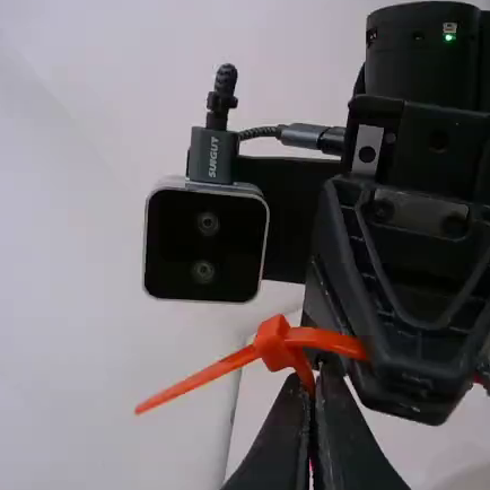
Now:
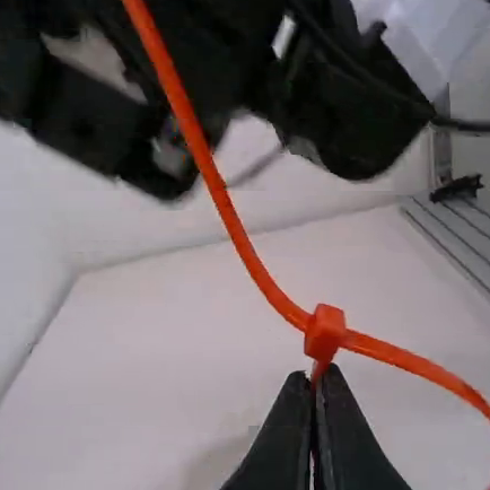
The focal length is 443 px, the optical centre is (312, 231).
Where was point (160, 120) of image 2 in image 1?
moved
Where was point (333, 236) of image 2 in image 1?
hidden
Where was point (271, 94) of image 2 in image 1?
moved
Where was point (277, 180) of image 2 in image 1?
hidden
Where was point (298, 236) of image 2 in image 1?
hidden
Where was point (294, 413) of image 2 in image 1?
on the gripper
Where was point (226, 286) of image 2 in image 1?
hidden
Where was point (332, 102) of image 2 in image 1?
moved
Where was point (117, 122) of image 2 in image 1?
moved
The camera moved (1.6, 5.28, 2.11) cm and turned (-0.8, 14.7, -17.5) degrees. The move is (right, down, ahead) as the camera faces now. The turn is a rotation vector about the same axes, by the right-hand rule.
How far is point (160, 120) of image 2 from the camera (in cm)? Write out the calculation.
Same point in image 1: it moved, so can't triangulate
Depth by eye ≈ 14.2 cm
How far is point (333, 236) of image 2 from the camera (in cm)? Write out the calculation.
Same point in image 1: hidden, so can't triangulate
Depth by eye ≈ 88.0 cm
